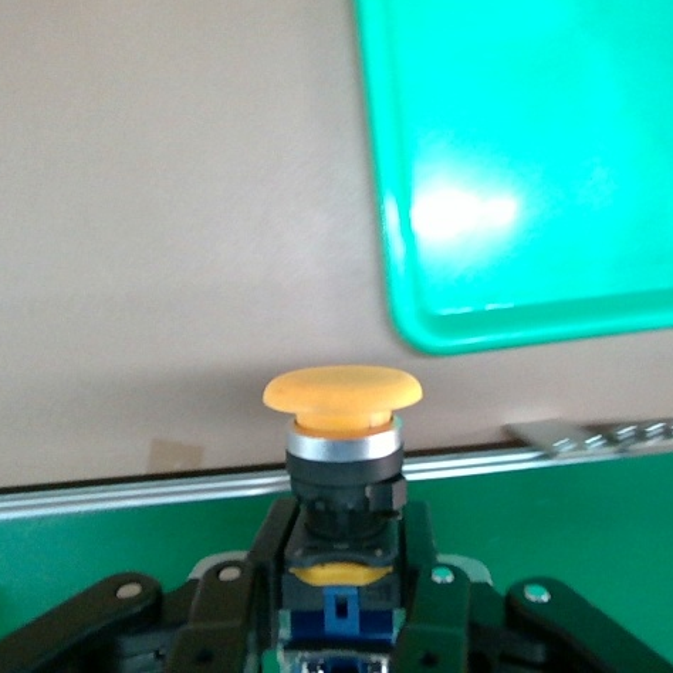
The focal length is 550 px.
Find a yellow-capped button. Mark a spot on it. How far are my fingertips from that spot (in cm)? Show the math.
Where the fingertips would meet: at (353, 534), depth ~ 16.4 cm
Yellow-capped button: at (344, 394), depth ~ 13.4 cm
Forward = object depth - fingertip depth = 13.4 - 16.4 = -3.0 cm
Right of the fingertips ~ 0.0 cm
Down from the fingertips ~ -4.5 cm
Straight-line distance = sqrt(forward**2 + right**2 + down**2) = sqrt((-3.0)**2 + 0.0**2 + (-4.5)**2) = 5.4 cm
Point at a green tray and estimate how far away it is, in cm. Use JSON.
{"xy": [587, 148], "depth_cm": 31.4}
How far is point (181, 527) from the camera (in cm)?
24.0
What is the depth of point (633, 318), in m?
0.301
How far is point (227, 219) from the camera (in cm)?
30.1
